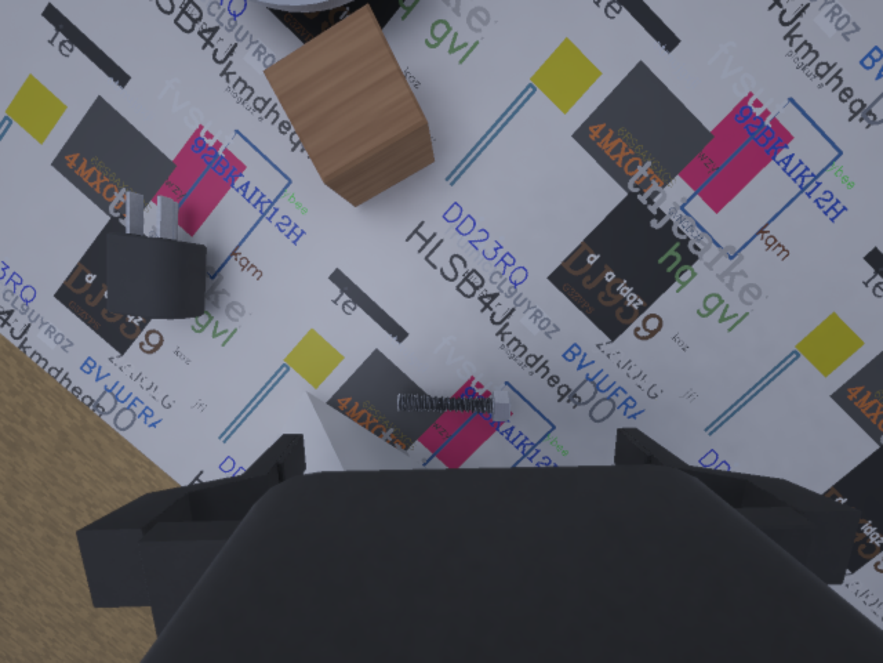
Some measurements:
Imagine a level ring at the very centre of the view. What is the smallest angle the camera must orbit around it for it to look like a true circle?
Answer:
8°.
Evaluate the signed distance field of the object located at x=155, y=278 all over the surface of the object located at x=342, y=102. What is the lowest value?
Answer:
6.4 cm.
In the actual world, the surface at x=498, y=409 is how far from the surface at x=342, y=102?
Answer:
13.0 cm.
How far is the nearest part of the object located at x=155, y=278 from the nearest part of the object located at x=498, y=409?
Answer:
9.6 cm.
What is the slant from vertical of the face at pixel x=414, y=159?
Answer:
0°.
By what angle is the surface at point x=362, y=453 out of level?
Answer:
90°.
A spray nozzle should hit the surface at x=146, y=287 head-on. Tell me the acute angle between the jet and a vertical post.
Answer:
7°.
